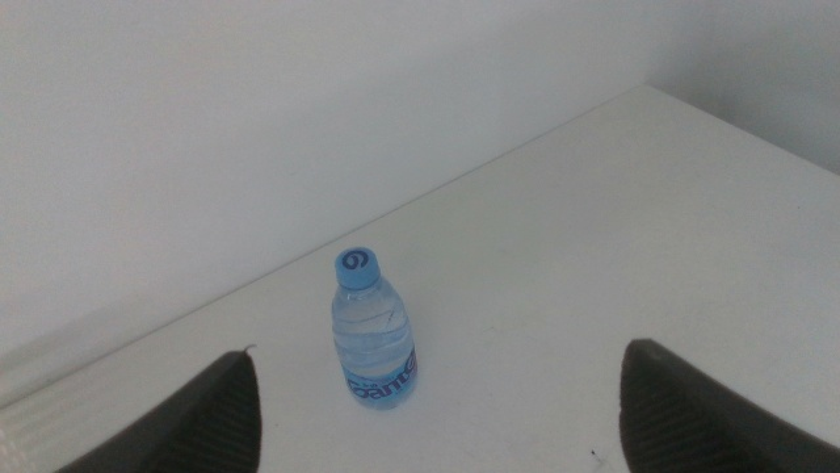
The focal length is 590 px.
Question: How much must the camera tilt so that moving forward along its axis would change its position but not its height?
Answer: Around 43°.

